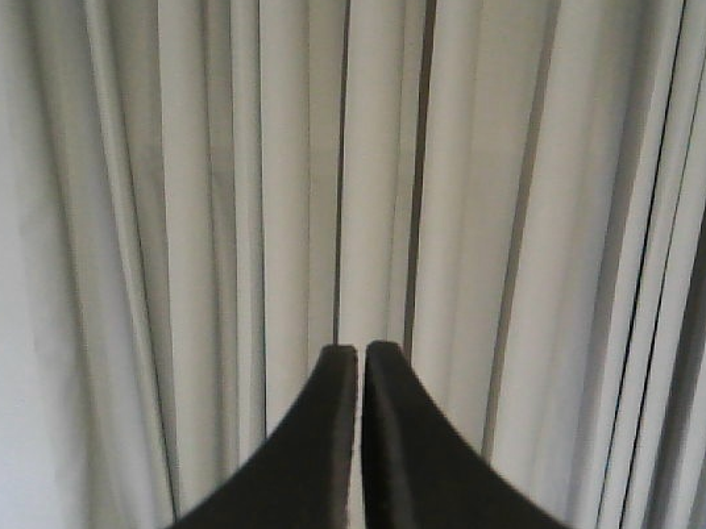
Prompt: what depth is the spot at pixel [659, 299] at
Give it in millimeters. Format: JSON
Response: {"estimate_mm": 873}

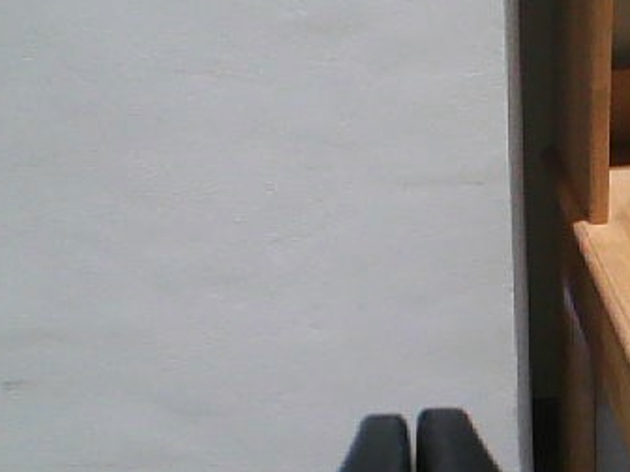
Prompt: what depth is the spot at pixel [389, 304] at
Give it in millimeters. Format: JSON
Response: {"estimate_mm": 798}

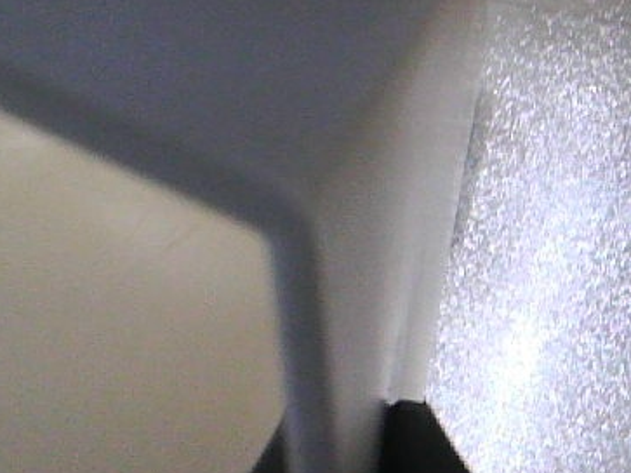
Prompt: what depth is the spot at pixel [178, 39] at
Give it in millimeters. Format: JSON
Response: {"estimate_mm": 66}

